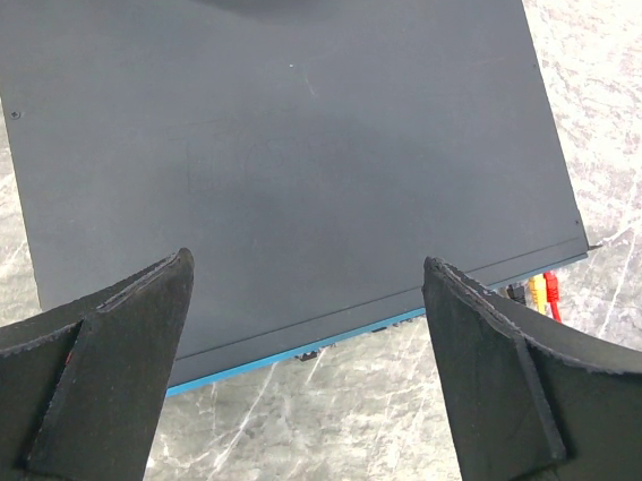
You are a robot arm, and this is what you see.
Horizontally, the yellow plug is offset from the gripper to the right.
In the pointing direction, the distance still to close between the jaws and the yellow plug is 12.5 centimetres.
